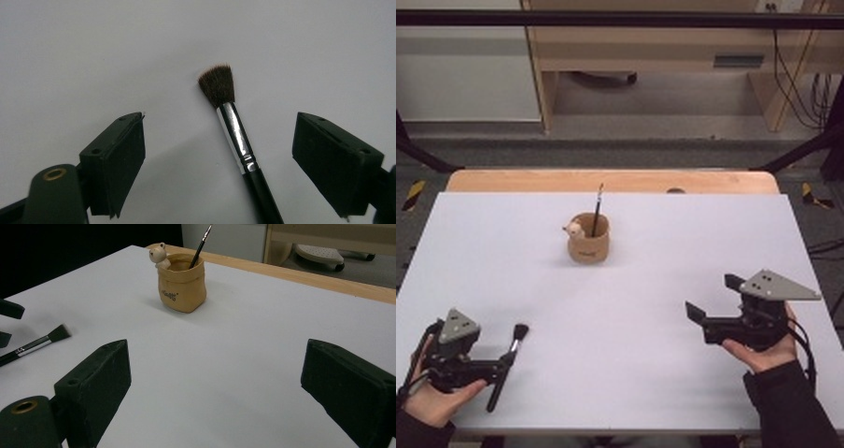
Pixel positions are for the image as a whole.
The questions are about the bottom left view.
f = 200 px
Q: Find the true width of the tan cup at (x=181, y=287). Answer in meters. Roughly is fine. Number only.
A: 0.08
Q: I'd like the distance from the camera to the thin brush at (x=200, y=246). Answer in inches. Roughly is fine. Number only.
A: 13
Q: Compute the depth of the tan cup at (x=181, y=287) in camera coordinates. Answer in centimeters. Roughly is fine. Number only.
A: 31
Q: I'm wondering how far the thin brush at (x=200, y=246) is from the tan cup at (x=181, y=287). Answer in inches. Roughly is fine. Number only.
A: 3
